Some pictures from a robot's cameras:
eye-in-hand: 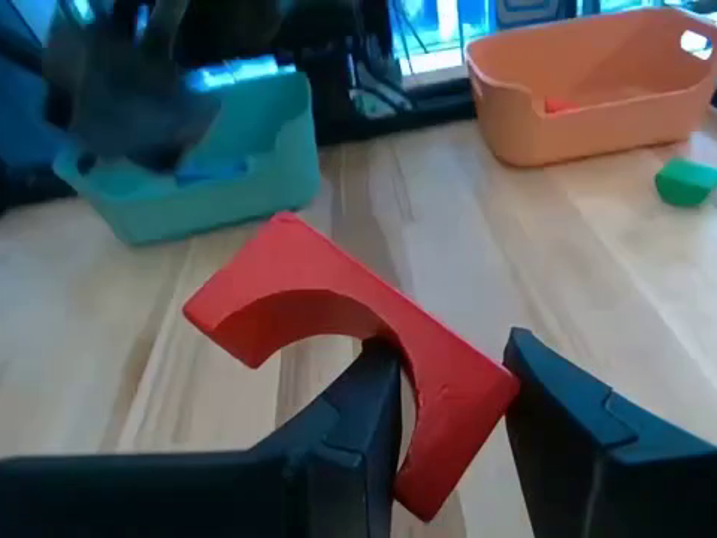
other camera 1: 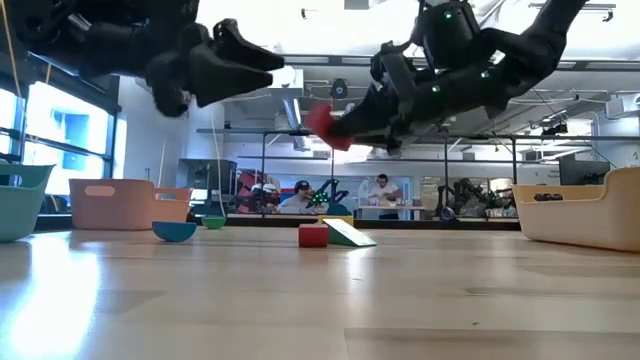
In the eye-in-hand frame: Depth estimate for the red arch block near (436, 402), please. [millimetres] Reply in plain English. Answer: Seen from the camera, the red arch block near (436, 402) lies at a depth of 83 mm.
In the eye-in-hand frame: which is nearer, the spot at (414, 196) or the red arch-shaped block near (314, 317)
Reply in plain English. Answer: Between the spot at (414, 196) and the red arch-shaped block near (314, 317), the lens is nearest to the red arch-shaped block near (314, 317).
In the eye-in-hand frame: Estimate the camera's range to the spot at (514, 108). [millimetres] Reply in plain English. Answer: The camera sees the spot at (514, 108) at a depth of 370 mm.
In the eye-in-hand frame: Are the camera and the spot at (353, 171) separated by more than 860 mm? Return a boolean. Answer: false
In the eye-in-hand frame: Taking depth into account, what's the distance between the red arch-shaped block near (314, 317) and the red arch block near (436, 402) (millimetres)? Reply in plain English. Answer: Between the red arch-shaped block near (314, 317) and the red arch block near (436, 402), the distance is 34 mm.
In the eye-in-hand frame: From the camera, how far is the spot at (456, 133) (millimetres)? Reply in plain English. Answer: The z-distance from the camera to the spot at (456, 133) is 489 mm.
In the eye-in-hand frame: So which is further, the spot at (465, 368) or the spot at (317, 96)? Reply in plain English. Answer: Of the spot at (465, 368) and the spot at (317, 96), the more remote from the camera is the spot at (317, 96).
